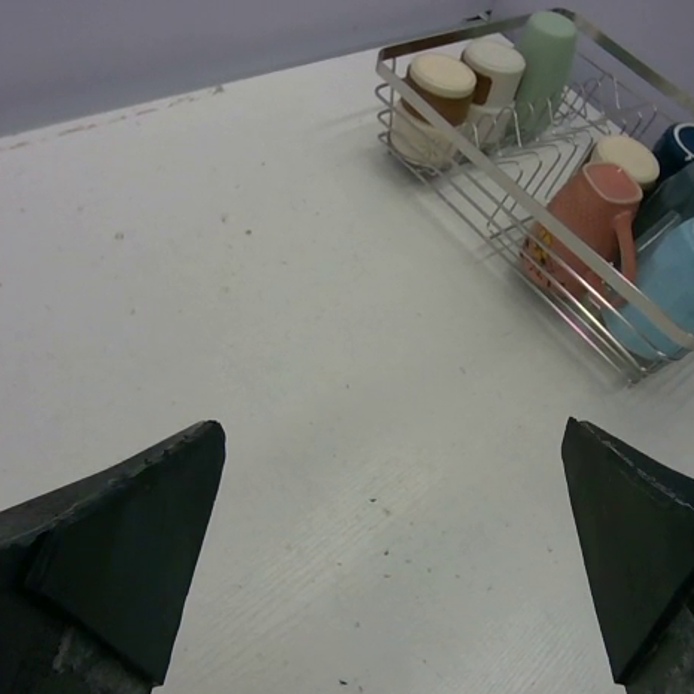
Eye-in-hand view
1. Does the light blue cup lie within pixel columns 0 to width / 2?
No.
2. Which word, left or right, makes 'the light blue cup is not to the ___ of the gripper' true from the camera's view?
Left.
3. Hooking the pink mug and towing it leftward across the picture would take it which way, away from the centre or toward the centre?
Toward the centre.
